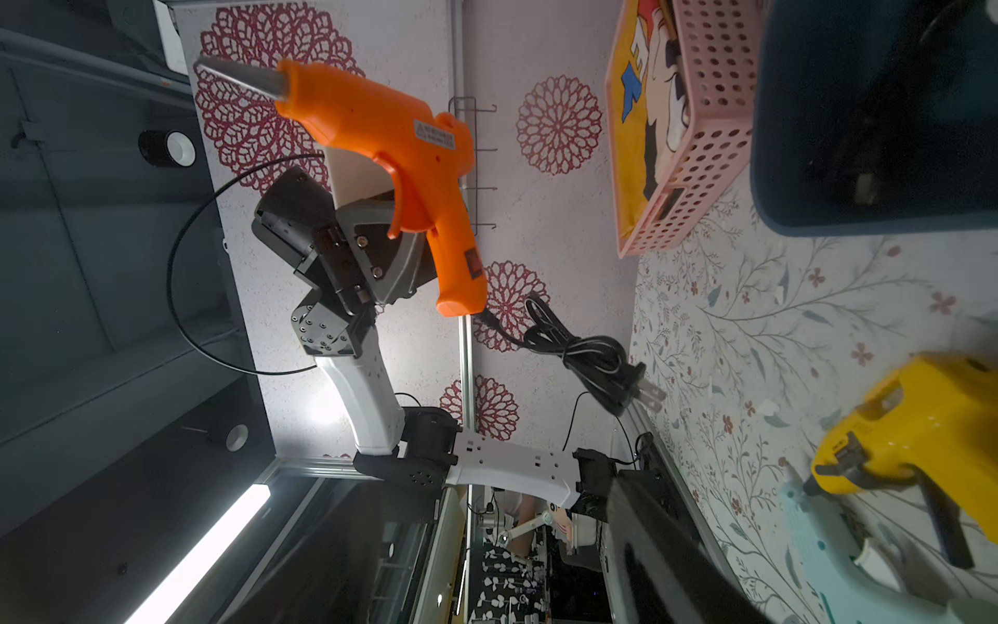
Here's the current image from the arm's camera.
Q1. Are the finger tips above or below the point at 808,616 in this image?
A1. Above

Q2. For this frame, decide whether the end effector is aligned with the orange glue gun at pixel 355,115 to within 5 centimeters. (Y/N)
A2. N

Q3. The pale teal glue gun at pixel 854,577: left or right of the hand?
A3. Right

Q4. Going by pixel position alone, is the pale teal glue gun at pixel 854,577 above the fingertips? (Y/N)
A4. N

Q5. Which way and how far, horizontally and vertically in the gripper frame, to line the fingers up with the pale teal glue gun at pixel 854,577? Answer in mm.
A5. 220 millimeters to the right / 148 millimeters down

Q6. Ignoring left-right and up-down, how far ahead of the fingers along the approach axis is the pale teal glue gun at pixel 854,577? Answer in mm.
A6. 62 millimeters

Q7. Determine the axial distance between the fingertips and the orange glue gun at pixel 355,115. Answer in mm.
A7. 119 millimeters

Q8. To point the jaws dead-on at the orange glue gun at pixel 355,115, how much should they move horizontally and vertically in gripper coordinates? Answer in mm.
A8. 67 millimeters to the left / 89 millimeters up

